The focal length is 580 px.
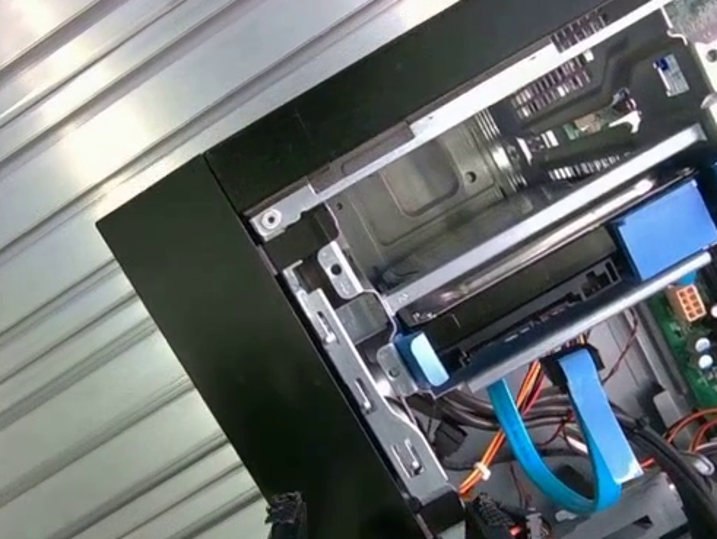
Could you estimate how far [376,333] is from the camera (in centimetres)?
18.3

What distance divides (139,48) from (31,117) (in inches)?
2.84

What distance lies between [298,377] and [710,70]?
0.15m

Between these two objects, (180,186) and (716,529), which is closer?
(180,186)

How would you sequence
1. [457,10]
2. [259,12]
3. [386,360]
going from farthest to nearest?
1. [259,12]
2. [386,360]
3. [457,10]

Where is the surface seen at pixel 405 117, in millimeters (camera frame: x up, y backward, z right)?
(40, -156, 12)

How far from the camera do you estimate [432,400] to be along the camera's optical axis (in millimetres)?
274

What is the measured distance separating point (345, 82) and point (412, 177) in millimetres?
180

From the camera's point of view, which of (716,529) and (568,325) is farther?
(716,529)

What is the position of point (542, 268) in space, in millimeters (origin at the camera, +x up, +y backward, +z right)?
(0, -182, 57)

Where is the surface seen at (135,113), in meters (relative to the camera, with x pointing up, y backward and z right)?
(0.087, -0.320, -0.125)

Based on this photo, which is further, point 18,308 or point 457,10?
point 18,308

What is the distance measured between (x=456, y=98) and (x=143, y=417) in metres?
0.27

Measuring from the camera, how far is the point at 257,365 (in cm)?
16.0

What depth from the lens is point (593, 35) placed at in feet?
0.53

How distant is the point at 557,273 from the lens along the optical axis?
18.3 centimetres

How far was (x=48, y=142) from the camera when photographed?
0.32 meters

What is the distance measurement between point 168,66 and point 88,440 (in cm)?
22.2

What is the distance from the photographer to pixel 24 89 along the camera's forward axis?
1.037 ft

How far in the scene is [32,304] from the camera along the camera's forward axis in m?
0.33

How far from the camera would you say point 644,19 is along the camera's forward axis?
179 millimetres

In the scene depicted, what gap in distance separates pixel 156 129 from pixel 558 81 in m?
0.21

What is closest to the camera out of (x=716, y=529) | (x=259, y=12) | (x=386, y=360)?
(x=386, y=360)
